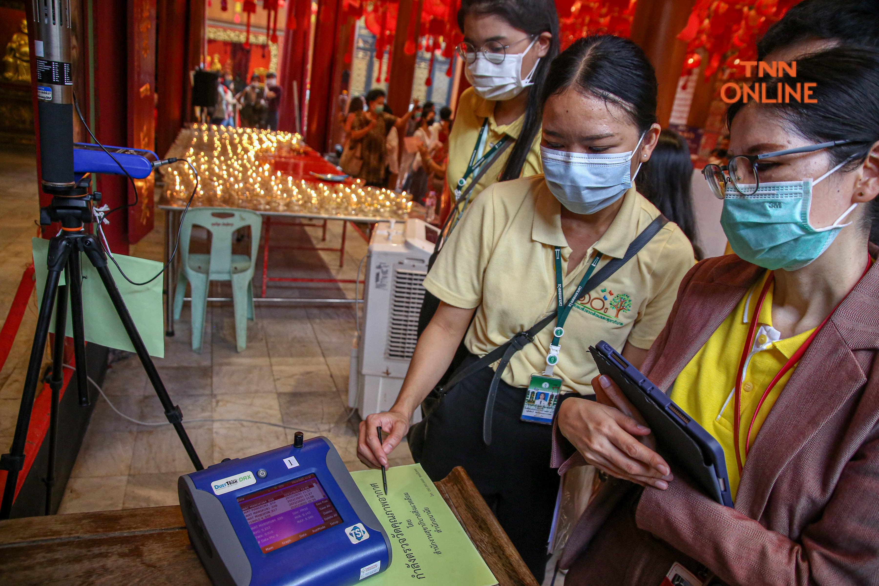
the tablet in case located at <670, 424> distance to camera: 752 mm
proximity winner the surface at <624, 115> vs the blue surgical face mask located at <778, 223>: The blue surgical face mask located at <778, 223>
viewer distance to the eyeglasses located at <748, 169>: 824 mm
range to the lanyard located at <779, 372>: 816 mm
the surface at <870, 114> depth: 754 mm
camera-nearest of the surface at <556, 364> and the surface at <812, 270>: The surface at <812, 270>
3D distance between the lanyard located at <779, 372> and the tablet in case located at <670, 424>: 158 mm
